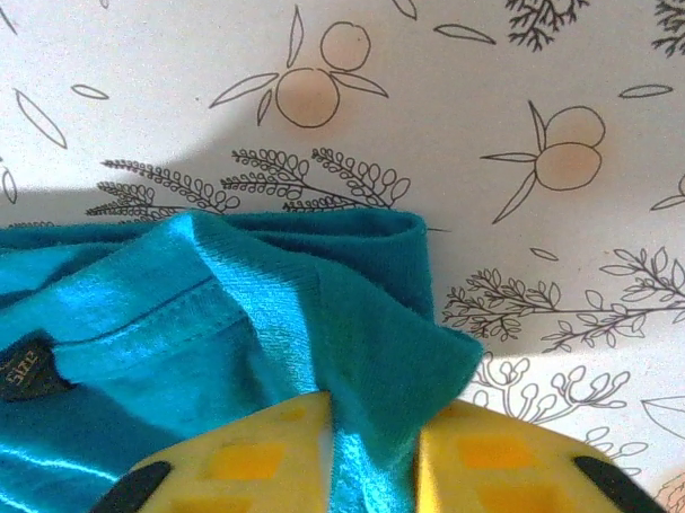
Query: Where does the small dark size label at (24,372) sit laterally compared with the fingertips? Reply in plain English.
Result: Estimate: 8 centimeters left.
Query: How much distance separates the camera from the small dark size label at (24,372)? Reply in plain English.
Result: Approximately 10 centimeters.
